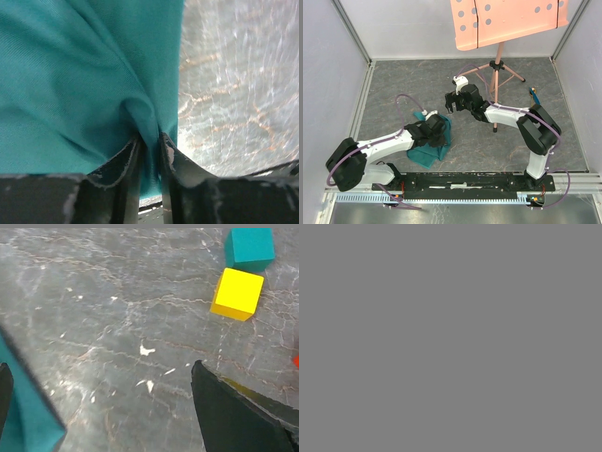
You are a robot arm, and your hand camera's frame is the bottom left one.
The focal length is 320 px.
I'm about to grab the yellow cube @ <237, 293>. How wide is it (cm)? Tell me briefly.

The estimated width of the yellow cube @ <237, 293> is 2.6cm.

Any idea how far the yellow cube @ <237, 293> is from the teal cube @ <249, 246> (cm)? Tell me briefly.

The actual distance between the yellow cube @ <237, 293> and the teal cube @ <249, 246> is close to 3.2cm.

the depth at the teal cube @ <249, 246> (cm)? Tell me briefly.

The teal cube @ <249, 246> lies at roughly 20.5cm from the camera.

